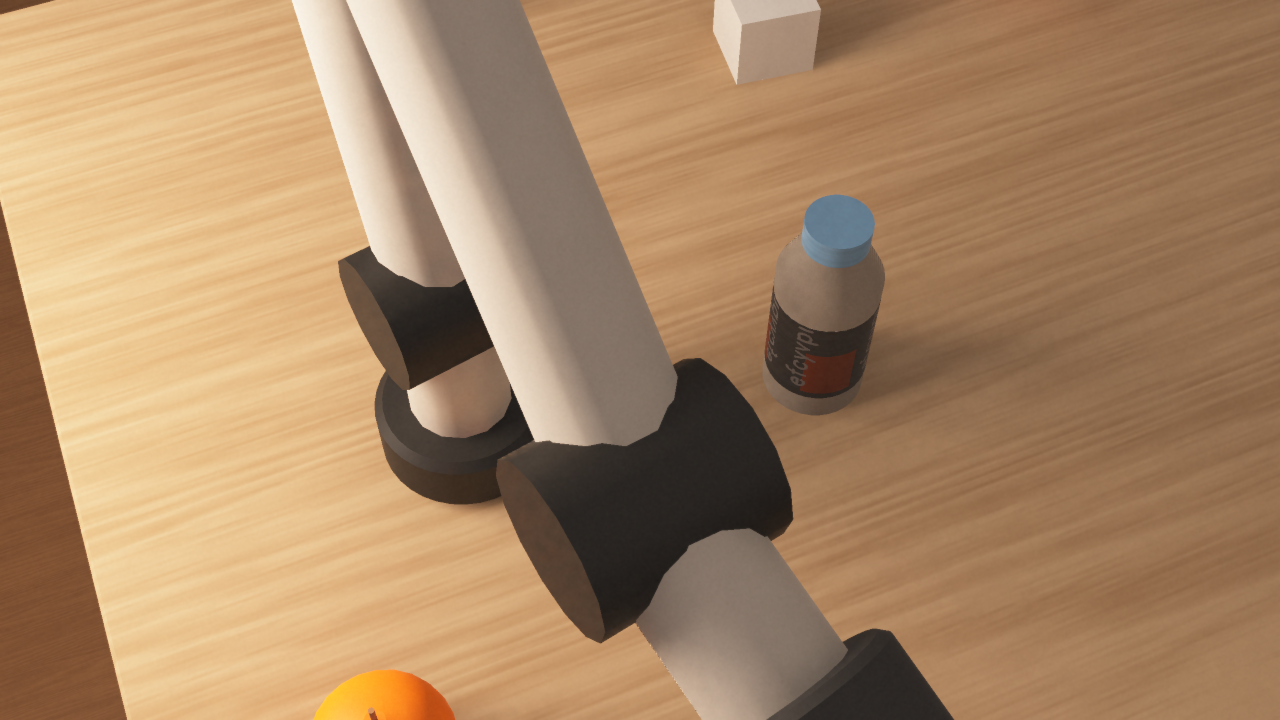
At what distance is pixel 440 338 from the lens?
0.603 metres

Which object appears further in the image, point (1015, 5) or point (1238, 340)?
point (1015, 5)

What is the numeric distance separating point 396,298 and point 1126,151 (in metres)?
0.438

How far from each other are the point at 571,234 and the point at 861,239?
0.248 m

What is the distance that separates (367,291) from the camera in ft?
1.962

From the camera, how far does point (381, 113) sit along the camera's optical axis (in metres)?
0.543

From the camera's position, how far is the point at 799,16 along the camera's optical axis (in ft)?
2.708

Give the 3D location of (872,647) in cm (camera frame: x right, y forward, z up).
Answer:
(6.4, 42.3, -8.0)

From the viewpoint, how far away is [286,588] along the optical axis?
2.222 feet

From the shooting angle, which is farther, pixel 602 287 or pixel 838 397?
pixel 838 397

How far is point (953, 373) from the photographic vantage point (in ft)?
2.447

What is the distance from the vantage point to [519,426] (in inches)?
26.97

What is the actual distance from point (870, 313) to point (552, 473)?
29.0 centimetres

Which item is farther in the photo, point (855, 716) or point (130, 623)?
point (130, 623)

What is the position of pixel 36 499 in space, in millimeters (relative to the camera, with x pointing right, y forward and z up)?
(-616, 1560, -142)

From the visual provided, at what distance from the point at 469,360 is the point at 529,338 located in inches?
8.41

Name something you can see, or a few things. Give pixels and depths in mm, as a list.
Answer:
- bottle [824, 308]: 664 mm

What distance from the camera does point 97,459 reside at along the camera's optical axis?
71.4cm
